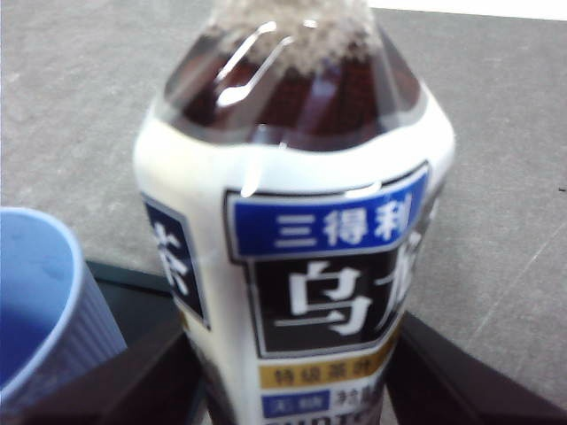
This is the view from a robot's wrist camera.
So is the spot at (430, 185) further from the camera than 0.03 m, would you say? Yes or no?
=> yes
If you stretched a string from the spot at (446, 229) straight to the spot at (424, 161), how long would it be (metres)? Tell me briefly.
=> Estimated: 0.232 m.
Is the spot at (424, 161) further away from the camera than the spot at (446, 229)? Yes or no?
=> no
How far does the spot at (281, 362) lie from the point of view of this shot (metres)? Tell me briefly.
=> I'd say 0.072 m.
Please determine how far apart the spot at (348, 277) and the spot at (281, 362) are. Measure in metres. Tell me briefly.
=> Just about 0.022 m.
